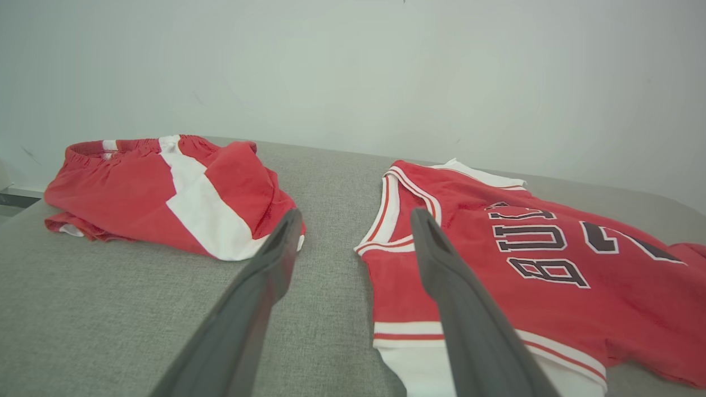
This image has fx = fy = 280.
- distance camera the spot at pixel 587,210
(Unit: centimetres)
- approximately 37.0 cm
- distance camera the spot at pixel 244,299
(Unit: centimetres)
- approximately 7.0 cm
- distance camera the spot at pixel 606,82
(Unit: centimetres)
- approximately 55.2 cm
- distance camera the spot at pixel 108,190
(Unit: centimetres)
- approximately 24.6 cm
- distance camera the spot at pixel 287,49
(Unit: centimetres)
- approximately 51.9 cm
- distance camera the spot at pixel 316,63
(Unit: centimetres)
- approximately 53.2 cm
